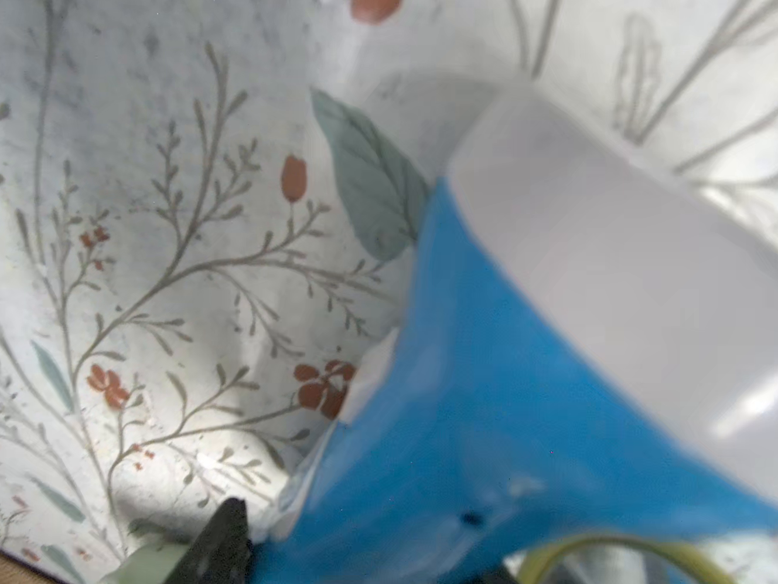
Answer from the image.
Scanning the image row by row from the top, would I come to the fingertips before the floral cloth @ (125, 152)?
No.
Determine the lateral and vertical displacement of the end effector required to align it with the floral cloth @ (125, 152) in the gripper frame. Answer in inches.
Shift 1.9 inches to the left and 3.0 inches up.
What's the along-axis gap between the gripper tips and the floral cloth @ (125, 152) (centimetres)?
It's 2.8 centimetres.
